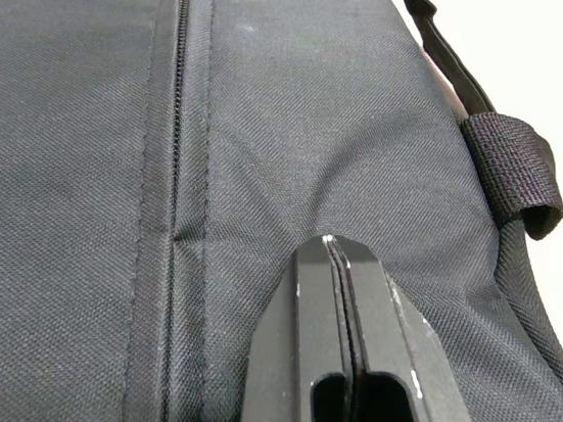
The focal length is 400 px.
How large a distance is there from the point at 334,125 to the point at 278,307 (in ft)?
0.229

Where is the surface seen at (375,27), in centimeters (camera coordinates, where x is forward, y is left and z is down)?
(15.5, -3.6, -7.1)

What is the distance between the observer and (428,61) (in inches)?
6.12

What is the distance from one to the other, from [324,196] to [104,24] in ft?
0.324

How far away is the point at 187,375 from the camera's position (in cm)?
7.6

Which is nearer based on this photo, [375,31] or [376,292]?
[376,292]

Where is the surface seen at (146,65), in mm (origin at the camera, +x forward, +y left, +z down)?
(123, 41, -44)

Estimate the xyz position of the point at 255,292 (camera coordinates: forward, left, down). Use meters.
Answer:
(0.085, 0.005, 0.017)

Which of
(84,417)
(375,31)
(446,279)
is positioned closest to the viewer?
(84,417)

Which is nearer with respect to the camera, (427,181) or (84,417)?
(84,417)

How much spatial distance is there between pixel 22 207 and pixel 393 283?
0.087 meters

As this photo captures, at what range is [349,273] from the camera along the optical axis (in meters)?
0.073

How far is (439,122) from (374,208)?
0.047 meters

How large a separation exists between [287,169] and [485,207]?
61 mm

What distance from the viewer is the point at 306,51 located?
13.9 centimetres

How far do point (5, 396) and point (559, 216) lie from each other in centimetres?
14.2

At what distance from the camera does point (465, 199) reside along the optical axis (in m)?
0.118

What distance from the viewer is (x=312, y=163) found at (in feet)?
0.370

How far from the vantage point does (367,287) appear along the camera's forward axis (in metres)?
0.071

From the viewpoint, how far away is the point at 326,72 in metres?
0.135

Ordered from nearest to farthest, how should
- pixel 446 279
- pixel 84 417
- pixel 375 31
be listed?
pixel 84 417 < pixel 446 279 < pixel 375 31

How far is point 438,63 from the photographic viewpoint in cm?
15.9
